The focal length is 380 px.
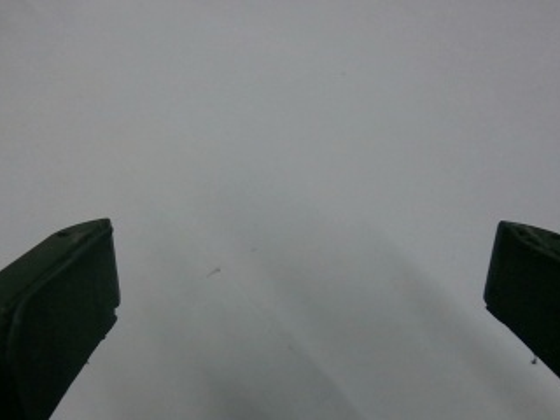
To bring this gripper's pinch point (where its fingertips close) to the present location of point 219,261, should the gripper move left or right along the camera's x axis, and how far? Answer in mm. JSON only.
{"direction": "left", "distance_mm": 31}

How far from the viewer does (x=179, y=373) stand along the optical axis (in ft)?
0.442

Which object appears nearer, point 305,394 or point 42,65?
point 305,394

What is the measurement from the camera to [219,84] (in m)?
0.220

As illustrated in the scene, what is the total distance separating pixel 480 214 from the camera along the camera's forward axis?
19.1 centimetres

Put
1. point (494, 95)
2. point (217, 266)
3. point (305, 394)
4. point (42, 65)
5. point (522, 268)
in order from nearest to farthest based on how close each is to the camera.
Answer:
1. point (522, 268)
2. point (305, 394)
3. point (217, 266)
4. point (42, 65)
5. point (494, 95)

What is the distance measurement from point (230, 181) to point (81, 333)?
0.120m

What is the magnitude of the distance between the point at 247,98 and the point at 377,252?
11.2cm

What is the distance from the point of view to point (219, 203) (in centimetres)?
17.6

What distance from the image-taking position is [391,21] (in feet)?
0.912

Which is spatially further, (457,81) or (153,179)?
(457,81)

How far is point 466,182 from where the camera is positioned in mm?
201

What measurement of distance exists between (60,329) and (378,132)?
0.187 meters

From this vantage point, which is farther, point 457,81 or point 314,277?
point 457,81

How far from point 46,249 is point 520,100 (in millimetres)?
274

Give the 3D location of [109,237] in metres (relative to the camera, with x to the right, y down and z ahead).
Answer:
(-0.038, 0.006, 0.083)

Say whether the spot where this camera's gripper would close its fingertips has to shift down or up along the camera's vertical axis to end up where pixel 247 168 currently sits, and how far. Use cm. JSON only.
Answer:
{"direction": "up", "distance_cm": 2.7}

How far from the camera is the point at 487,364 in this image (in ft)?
0.494

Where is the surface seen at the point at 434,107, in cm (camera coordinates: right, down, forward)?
(9.3, -6.2, 23.0)

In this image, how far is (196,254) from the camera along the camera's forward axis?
0.161m

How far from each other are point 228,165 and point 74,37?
137 millimetres

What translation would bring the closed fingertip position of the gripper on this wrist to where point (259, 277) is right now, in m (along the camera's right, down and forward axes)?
(-0.014, 0.022, 0.046)

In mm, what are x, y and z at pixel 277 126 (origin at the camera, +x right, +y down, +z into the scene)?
(-2, -45, 206)

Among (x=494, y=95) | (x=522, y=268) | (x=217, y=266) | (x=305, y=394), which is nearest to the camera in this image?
(x=522, y=268)

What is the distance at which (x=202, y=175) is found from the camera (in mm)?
183

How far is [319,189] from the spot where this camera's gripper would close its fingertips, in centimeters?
7.7

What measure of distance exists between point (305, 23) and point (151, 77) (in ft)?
0.383
